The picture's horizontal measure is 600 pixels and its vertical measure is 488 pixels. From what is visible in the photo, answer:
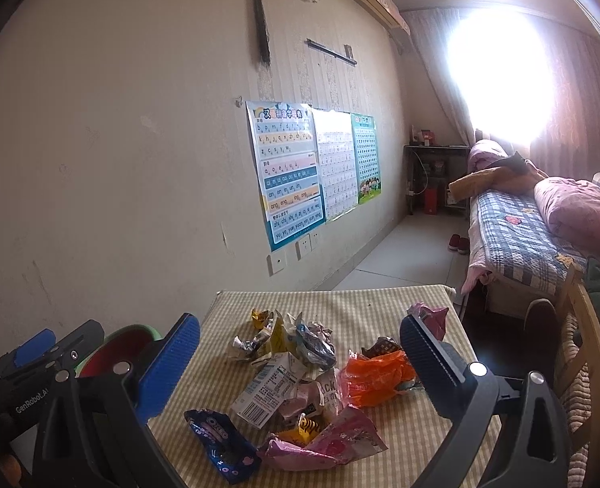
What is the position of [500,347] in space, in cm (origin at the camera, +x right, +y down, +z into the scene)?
(53.7, 27.4, 45.1)

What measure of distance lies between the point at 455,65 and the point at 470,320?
256.6 cm

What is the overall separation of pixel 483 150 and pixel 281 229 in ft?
5.511

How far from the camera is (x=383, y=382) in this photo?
0.259m

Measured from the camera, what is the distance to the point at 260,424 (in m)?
0.235

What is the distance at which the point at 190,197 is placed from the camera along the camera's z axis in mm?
659

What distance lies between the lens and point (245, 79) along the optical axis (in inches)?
27.40

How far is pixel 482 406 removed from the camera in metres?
0.043

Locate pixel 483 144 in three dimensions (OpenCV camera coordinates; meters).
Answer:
(1.585, -0.866, 1.557)

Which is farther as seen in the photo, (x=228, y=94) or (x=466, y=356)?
(x=228, y=94)

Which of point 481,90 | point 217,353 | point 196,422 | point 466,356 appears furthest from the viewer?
point 481,90

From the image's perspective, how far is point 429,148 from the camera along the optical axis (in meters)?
2.180

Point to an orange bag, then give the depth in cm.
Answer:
(376,375), 27.5 cm

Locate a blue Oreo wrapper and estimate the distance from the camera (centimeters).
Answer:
(219, 439), 21.6 centimeters

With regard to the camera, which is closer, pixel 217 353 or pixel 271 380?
pixel 271 380

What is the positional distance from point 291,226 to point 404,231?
127.5 centimetres

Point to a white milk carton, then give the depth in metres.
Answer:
[269,387], 0.261 metres

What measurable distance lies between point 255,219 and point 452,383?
857 mm

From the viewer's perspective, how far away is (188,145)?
614 mm

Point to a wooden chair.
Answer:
(588, 339)

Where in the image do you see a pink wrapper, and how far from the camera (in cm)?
(332, 443), 21.0 cm

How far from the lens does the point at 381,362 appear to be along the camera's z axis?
28.7 cm
